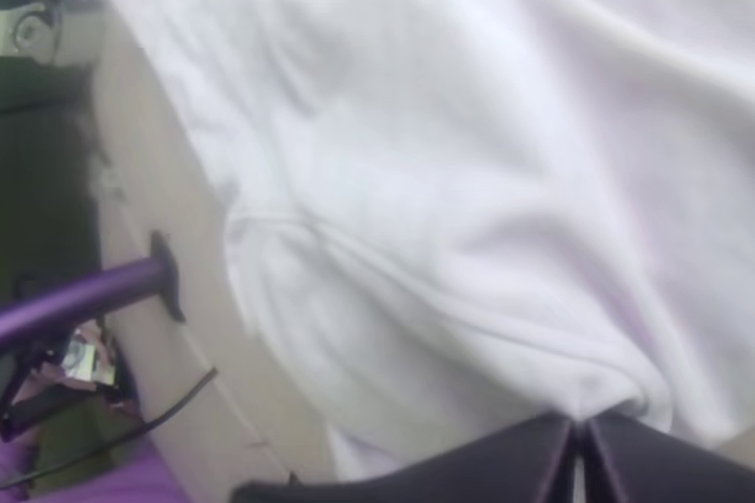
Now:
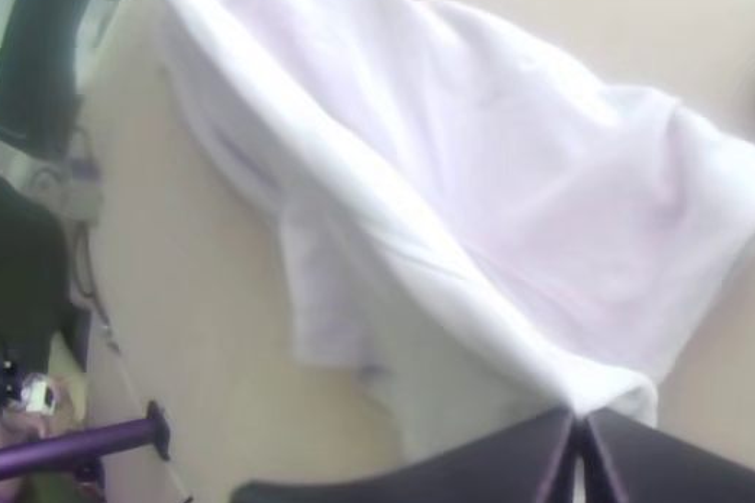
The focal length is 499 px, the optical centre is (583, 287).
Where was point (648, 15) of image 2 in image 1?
out of view
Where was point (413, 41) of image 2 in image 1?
out of view
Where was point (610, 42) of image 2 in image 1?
out of view
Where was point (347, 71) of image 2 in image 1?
out of view
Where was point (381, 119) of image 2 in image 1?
out of view
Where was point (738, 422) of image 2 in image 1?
out of view
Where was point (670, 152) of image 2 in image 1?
out of view
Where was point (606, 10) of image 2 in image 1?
out of view
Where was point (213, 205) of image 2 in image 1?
out of view
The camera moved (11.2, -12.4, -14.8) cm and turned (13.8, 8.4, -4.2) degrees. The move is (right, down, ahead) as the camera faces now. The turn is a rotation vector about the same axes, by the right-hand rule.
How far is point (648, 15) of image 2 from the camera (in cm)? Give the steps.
In image 1: out of view, so can't triangulate
Depth by eye ≈ 22.0 cm
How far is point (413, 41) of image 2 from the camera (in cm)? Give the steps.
In image 1: out of view, so can't triangulate
Depth by eye ≈ 21.6 cm
